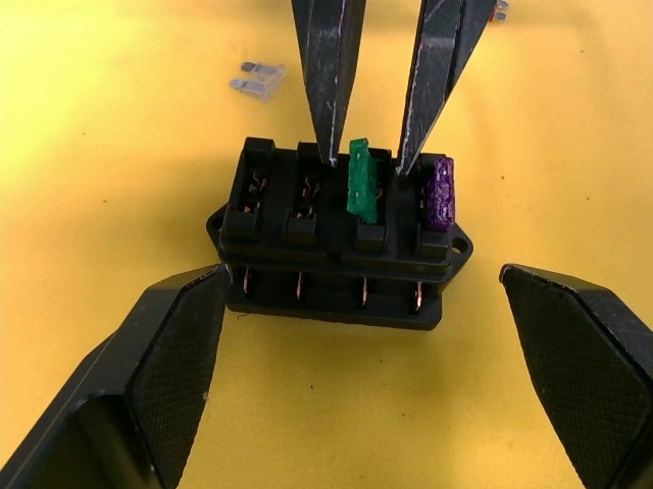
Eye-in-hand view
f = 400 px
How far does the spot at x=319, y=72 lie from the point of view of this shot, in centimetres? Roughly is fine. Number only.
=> 9
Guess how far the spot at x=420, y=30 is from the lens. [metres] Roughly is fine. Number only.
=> 0.09
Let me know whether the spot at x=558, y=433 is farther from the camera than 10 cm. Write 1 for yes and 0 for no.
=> 0
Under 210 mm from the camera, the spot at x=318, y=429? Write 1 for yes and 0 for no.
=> 1
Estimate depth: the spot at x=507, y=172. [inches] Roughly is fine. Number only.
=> 6
